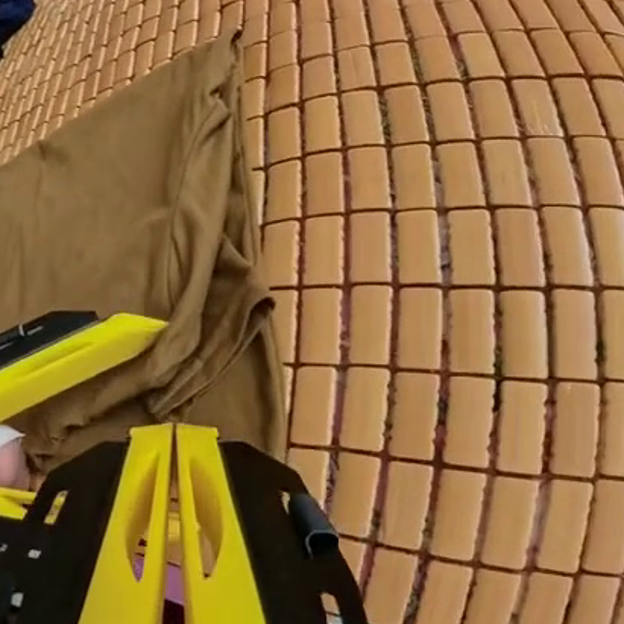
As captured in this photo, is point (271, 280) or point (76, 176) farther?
point (76, 176)

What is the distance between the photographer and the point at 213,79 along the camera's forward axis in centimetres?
27.6

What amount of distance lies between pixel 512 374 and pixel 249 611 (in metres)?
0.161

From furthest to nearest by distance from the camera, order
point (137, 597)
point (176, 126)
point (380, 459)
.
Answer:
point (176, 126) > point (380, 459) > point (137, 597)

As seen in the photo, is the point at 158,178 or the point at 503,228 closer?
the point at 503,228

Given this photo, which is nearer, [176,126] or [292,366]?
[292,366]

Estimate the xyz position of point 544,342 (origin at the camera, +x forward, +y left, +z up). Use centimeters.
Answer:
(18.4, -10.4, -0.8)

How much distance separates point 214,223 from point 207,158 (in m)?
0.049

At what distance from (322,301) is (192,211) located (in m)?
0.091

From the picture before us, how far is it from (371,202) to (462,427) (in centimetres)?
11.8

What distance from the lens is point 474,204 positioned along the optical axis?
211 millimetres

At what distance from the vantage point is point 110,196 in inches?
11.55

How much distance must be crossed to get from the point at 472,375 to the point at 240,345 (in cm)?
11.2

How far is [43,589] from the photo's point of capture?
50 millimetres

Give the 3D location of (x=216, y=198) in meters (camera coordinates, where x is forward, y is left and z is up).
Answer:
(0.244, 0.051, 0.067)

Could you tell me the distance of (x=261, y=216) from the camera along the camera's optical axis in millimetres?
248

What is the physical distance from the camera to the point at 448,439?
184 mm

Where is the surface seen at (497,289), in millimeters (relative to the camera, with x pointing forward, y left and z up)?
(198, -86, 14)

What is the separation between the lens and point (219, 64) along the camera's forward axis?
281mm

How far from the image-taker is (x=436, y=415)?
0.189 meters

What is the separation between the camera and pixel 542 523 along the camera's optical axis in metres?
0.161

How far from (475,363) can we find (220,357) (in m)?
0.123

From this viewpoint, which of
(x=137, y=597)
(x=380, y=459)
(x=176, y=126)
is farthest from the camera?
(x=176, y=126)
